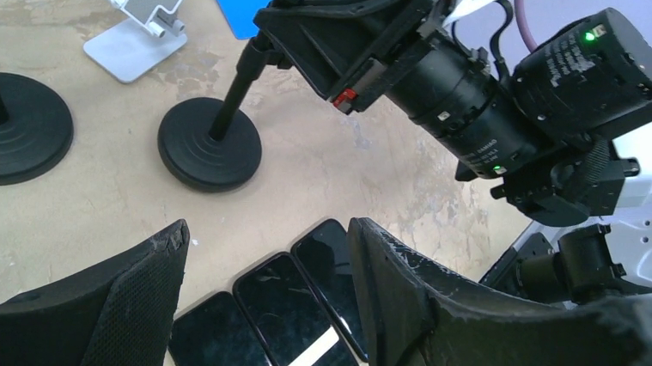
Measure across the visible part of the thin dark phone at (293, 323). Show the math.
Real size ≈ 6.9 cm
Endpoints: (263, 342), (321, 307)
Size in pixels = √((321 − 263)² + (342 − 307)²) = 68 px
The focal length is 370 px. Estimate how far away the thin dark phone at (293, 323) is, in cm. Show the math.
Depth = focal length × real size ÷ size in pixels = 370 × 6.9 ÷ 68 = 37.5 cm
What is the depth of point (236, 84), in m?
0.320
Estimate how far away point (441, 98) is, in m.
0.235
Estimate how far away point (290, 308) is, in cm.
37.1
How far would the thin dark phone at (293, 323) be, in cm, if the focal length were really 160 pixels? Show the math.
Depth = focal length × real size ÷ size in pixels = 160 × 6.9 ÷ 68 = 16.2 cm
